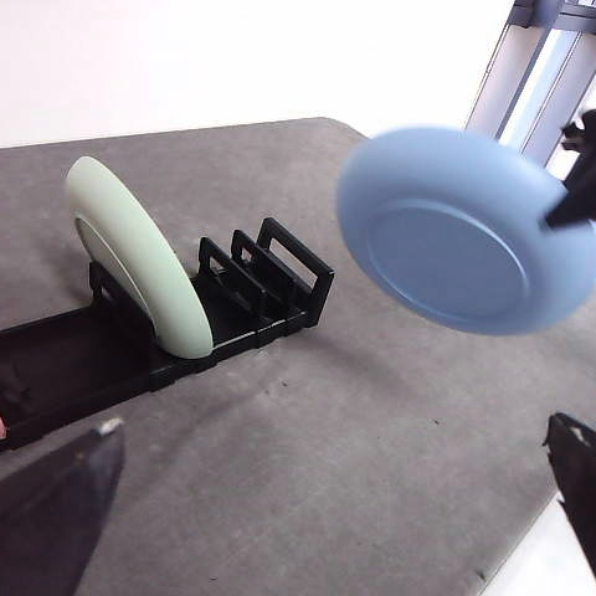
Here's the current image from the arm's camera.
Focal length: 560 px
[request] how should the end effector move to reach the blue plate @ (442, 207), relative to itself
Roughly is fine.
[reply] 65mm to the right, 0mm up and 247mm forward
